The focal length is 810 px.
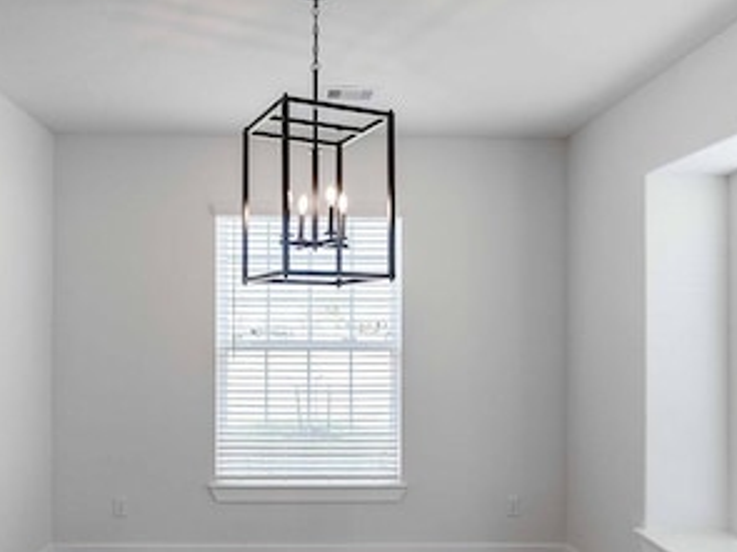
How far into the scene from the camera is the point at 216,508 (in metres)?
4.87

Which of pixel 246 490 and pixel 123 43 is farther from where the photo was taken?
pixel 246 490

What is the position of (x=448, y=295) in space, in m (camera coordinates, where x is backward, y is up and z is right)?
(-5.08, -0.13, 0.49)

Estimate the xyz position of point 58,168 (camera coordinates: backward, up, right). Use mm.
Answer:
(-4887, 663, -1925)

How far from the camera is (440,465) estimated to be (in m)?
5.01

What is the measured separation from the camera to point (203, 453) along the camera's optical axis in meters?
4.88

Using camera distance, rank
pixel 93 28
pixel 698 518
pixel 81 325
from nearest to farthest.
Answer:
pixel 93 28
pixel 698 518
pixel 81 325

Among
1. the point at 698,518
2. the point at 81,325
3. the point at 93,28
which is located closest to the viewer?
the point at 93,28

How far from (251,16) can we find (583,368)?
290 cm

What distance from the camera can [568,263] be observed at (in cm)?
514

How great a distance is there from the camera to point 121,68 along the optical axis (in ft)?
11.9

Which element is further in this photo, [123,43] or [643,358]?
[643,358]

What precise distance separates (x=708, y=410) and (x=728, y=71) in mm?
1613

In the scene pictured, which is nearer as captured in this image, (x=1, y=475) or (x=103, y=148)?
(x=1, y=475)

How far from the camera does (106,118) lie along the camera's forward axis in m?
4.52

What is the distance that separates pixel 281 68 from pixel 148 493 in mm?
2730

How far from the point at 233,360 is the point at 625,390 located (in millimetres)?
2286

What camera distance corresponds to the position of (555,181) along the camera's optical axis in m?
5.21

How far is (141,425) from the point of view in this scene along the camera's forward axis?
15.9ft

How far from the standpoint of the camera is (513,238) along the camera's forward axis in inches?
203

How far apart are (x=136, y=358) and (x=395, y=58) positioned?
248 cm

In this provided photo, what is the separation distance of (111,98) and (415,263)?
206 cm

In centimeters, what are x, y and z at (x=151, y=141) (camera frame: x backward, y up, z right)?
(-494, 83, -136)
